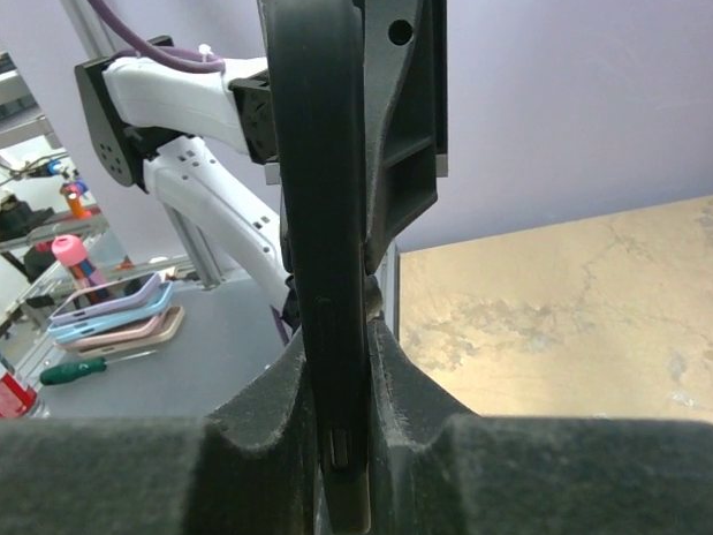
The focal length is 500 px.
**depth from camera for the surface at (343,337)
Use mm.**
95 millimetres

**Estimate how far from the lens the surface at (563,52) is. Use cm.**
59.6 centimetres

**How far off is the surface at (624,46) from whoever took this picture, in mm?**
584 millimetres

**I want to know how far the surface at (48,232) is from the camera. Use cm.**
140.6 centimetres

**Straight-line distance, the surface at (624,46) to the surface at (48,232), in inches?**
57.2 inches

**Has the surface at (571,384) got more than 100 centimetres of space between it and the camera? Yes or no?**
no

